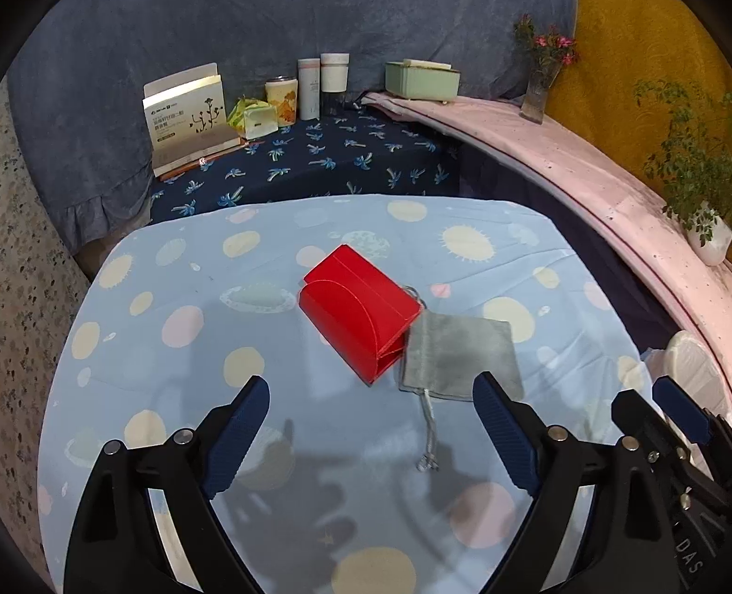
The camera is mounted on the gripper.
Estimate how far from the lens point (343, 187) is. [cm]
approximately 53.3 centimeters

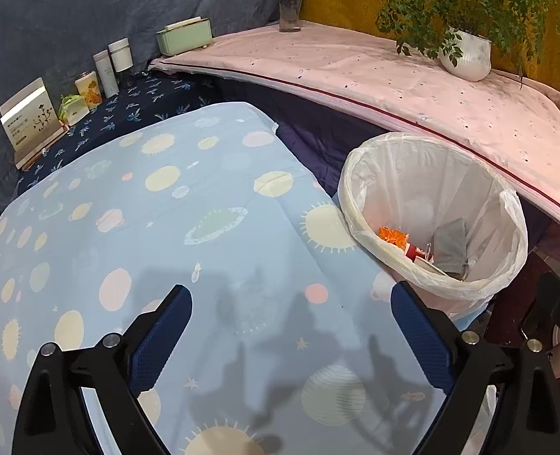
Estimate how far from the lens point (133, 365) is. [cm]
approximately 6.3 centimeters

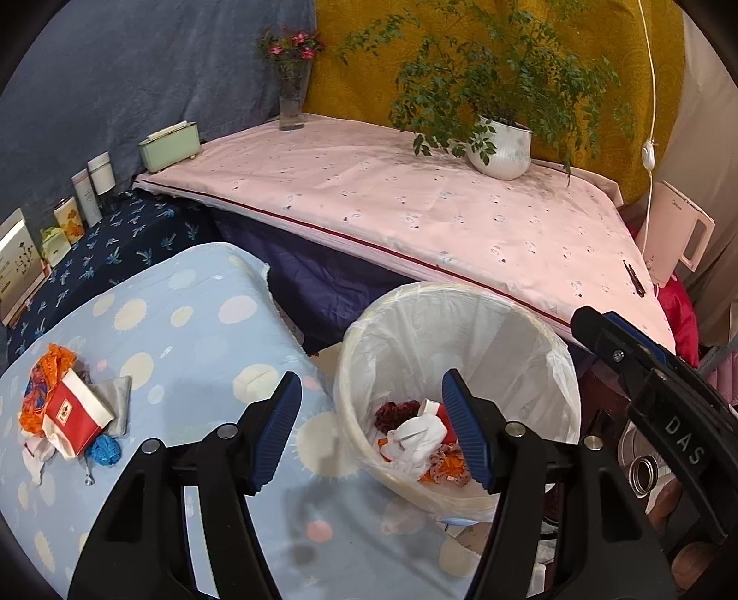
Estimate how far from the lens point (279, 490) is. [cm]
approximately 17.8 centimeters

